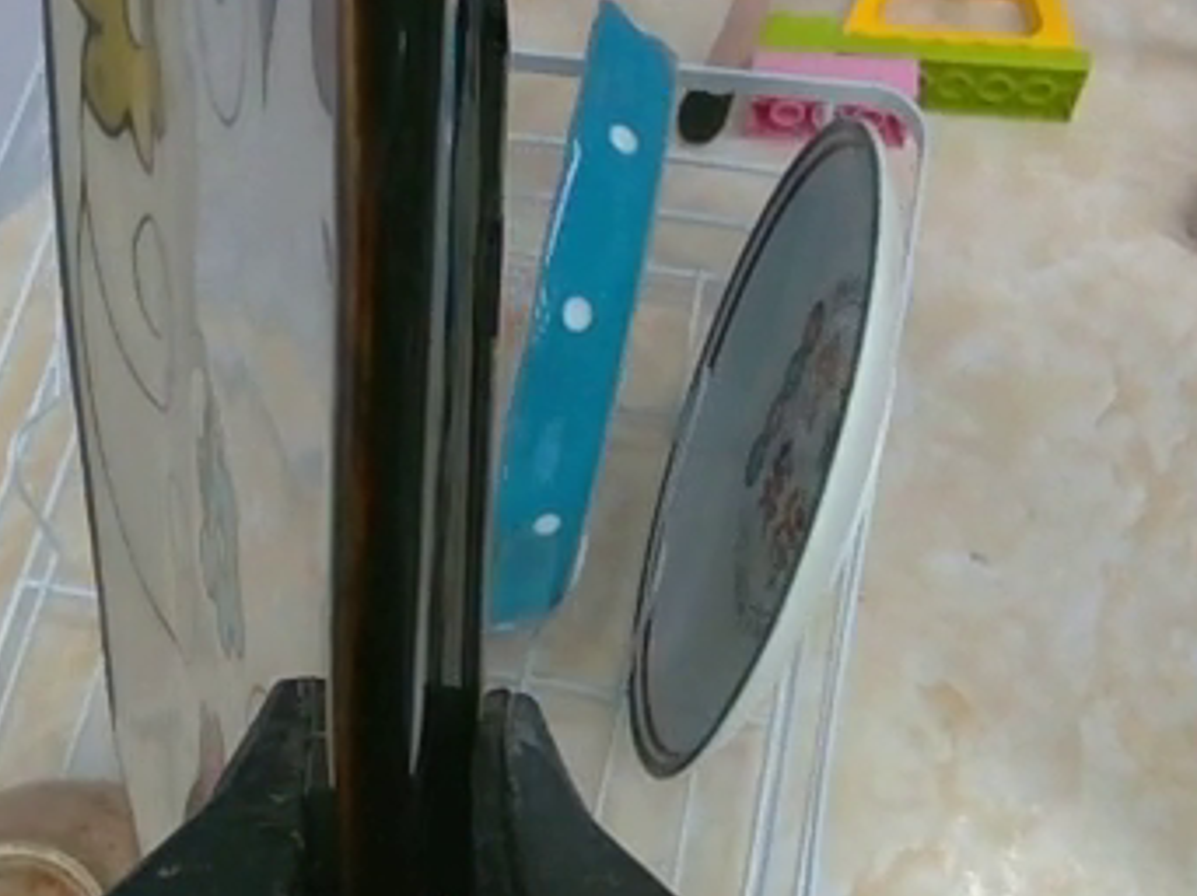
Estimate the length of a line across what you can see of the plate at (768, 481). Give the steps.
Actual size ~ 17.3 cm
Edge pixels: (692, 759), (864, 128)
Size in pixels = sqrt((864 - 692)**2 + (759 - 128)**2) = 654 px
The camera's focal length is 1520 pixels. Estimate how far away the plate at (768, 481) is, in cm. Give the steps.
Depth = focal length * actual size / size in pixels = 1520 * 17.3 / 654 = 40.2 cm
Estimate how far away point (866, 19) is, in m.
0.625
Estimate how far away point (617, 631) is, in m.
0.544
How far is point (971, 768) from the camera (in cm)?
51.0
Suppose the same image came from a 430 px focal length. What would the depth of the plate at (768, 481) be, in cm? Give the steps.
Depth = focal length * actual size / size in pixels = 430 * 17.3 / 654 = 11.4 cm
